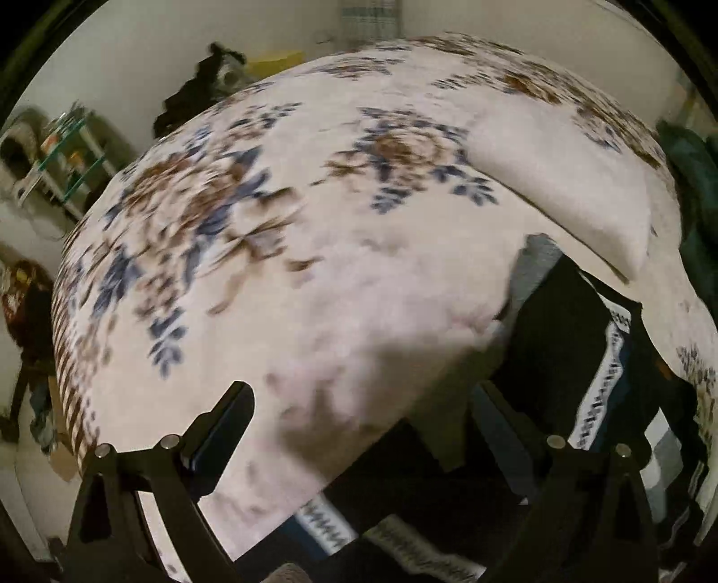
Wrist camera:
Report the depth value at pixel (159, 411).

About 7.0 in

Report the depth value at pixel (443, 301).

About 8.2 in

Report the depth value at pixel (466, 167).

About 10.9 in

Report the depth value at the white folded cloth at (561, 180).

About 8.4 in

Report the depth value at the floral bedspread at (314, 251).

About 9.1 in

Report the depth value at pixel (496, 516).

About 5.1 in

